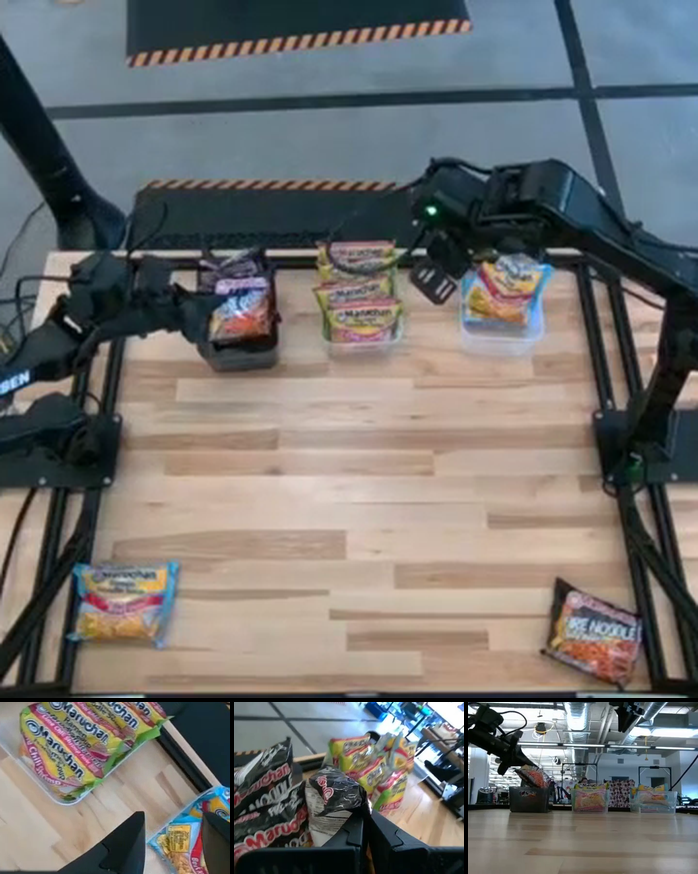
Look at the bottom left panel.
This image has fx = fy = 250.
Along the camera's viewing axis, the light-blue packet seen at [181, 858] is three hundred forty-six millimetres out.
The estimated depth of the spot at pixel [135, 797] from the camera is four hundred twenty millimetres.
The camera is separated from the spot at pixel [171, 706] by seven hundred seventy-eight millimetres.
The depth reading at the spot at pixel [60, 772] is three hundred twenty-three millimetres.
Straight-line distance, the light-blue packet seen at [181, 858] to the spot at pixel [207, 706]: one thousand one hundred ninety-eight millimetres.
